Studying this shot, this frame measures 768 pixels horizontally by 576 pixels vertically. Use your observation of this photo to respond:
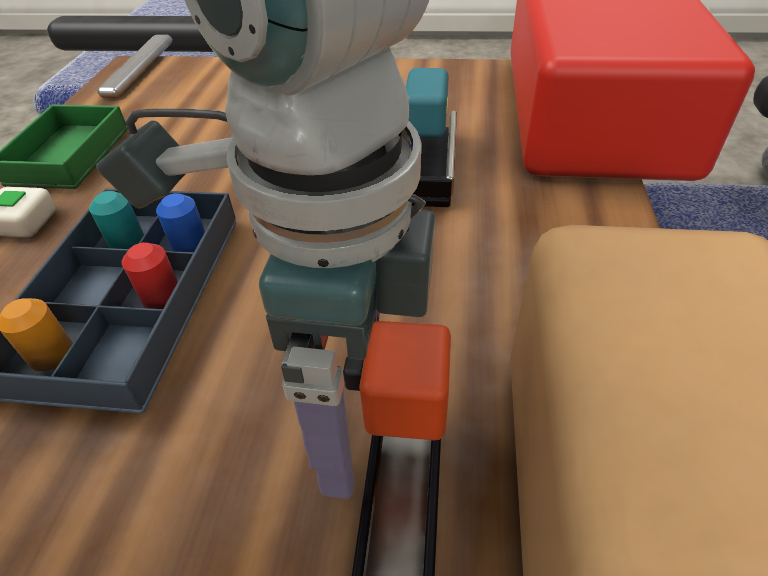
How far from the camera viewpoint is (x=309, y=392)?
212 mm

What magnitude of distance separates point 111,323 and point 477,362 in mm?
282

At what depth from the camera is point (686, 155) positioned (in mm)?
509

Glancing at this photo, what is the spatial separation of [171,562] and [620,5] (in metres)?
0.618

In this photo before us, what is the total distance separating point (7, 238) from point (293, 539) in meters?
0.413

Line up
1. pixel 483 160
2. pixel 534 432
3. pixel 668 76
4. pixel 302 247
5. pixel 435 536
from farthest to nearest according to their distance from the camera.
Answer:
pixel 483 160 → pixel 668 76 → pixel 435 536 → pixel 534 432 → pixel 302 247

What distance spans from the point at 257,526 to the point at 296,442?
0.056 meters

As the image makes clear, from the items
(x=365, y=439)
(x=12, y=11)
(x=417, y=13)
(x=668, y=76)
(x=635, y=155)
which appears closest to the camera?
(x=417, y=13)

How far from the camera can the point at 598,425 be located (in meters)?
0.211

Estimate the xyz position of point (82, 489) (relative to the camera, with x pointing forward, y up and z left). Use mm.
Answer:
(336, -124, 186)

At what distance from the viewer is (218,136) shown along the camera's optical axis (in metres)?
0.635

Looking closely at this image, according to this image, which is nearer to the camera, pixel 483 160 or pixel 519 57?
pixel 483 160

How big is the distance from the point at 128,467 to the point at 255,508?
0.090m

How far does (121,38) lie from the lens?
0.926 metres

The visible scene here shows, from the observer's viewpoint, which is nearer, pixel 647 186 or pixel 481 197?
pixel 481 197

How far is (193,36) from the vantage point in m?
0.910

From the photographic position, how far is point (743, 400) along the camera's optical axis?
0.214 metres

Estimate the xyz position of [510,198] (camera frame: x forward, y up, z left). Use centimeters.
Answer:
(52.9, 8.7, -12.3)

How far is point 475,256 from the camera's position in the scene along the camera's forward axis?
472 mm

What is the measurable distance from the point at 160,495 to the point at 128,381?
74 millimetres

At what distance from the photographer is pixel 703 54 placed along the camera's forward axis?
1.518 ft

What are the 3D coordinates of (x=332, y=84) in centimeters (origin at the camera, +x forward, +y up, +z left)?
(16.6, 6.2, 1.6)
